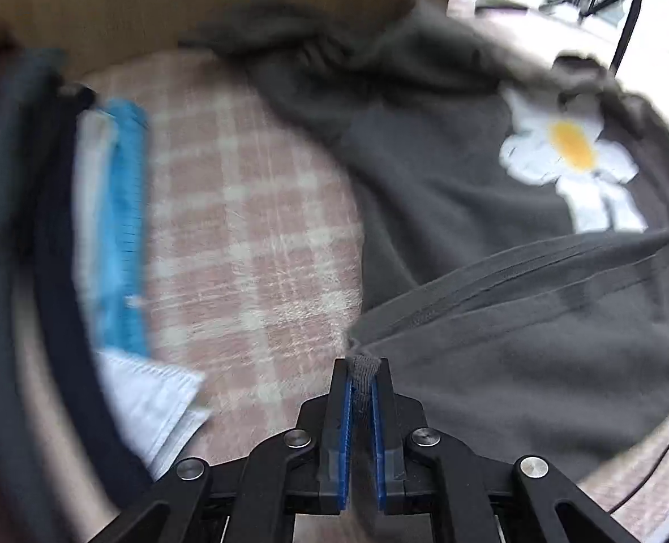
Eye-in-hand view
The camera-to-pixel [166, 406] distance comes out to 13.1 cm.
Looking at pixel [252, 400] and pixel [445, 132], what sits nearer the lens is pixel [252, 400].
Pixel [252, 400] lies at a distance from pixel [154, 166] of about 13.2 cm.
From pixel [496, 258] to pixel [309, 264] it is 9.1 cm.
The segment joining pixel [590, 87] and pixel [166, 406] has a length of 38.9 cm.
